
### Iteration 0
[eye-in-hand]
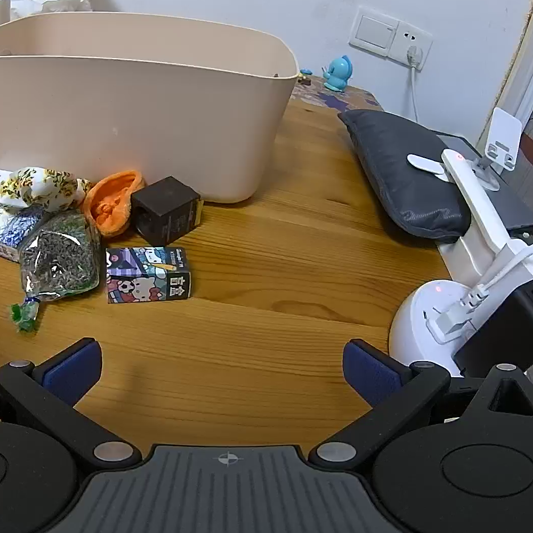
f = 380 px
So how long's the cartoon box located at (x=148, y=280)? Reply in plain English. 0.050 m, roughly.

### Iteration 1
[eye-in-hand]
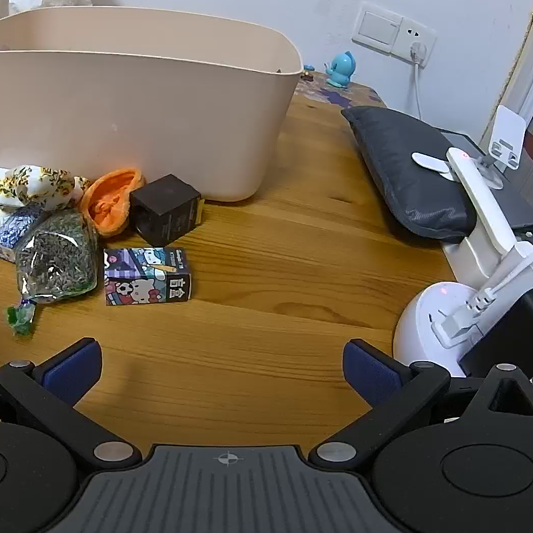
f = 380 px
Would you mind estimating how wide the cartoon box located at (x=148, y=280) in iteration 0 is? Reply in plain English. Approximately 0.033 m.
